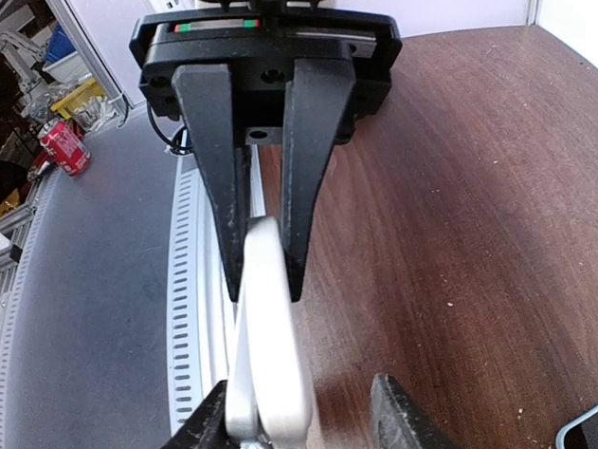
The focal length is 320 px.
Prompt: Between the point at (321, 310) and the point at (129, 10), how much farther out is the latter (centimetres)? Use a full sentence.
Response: The front-to-back separation from the point at (321, 310) back to the point at (129, 10) is 16.4 cm.

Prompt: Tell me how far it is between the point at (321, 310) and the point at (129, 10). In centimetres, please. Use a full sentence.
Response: A straight line from the point at (321, 310) to the point at (129, 10) would be 61.6 cm long.

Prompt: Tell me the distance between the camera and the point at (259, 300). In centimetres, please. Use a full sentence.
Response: The distance between the lens and the point at (259, 300) is 7.9 cm.

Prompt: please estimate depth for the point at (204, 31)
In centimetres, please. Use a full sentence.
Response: Seen from the camera, the point at (204, 31) lies at a depth of 9.2 cm.

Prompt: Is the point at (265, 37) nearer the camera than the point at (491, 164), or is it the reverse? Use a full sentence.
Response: Of the two, the point at (265, 37) and the point at (491, 164), the one nearest the camera is the point at (265, 37).

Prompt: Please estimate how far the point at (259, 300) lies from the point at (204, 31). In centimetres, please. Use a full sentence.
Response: The distance separating the point at (259, 300) and the point at (204, 31) is roughly 8.8 cm.

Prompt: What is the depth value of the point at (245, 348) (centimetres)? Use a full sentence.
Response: From the viewpoint of this photo, the point at (245, 348) is 7.8 cm away.

